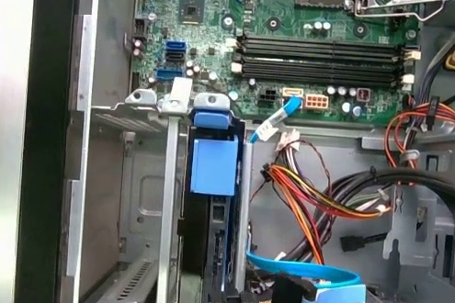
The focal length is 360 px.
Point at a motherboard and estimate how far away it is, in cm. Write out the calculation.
Pixel: (248, 18)
Edges: (134, 33), (417, 33)
Span in pixels = 417 - 134 = 283 px
True span: about 24.7 cm
Distance from the camera = focal length * true span / span in pixels = 360 * 24.7 / 283 = 31.4 cm
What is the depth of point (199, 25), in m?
0.320
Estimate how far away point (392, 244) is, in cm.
27.7
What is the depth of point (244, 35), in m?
0.305
